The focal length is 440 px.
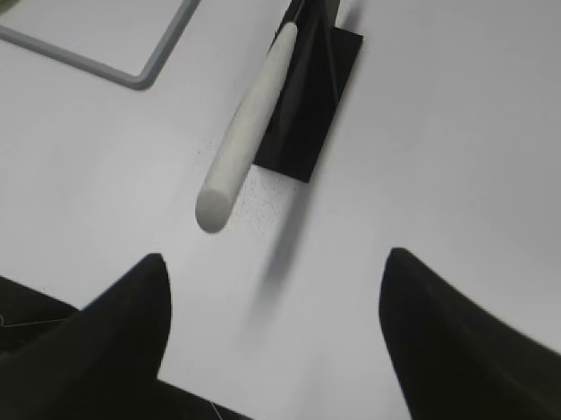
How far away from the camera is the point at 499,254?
35.7cm

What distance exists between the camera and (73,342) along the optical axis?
7.8cm

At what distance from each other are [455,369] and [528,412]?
0.021 metres

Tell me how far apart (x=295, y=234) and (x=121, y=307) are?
0.893ft

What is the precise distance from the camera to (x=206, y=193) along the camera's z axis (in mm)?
206

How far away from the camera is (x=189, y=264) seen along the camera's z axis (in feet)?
1.149

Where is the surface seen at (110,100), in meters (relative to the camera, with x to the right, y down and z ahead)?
(-0.149, -0.096, 0.385)

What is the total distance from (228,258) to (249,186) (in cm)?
6.3

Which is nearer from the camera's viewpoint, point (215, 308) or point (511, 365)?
point (511, 365)

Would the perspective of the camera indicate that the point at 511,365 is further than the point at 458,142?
No

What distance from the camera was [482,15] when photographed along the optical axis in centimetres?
41.2

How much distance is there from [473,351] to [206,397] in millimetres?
289

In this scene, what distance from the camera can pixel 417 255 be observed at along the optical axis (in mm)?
356

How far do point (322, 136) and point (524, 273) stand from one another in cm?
19.6

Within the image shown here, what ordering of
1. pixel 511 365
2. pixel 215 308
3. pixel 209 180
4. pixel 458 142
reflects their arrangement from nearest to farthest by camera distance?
pixel 511 365 → pixel 209 180 → pixel 215 308 → pixel 458 142

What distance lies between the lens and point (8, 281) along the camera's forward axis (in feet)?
1.160

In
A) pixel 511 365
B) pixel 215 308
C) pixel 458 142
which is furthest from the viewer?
pixel 458 142

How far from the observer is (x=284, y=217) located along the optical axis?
362 millimetres

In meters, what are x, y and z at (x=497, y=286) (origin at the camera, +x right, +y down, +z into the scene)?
(0.172, 0.060, 0.351)

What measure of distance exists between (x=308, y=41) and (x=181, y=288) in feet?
0.674

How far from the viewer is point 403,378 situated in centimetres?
10.7

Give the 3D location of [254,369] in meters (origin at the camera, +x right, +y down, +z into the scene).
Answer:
(-0.019, 0.118, 0.332)

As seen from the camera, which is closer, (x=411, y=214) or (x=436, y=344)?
(x=436, y=344)
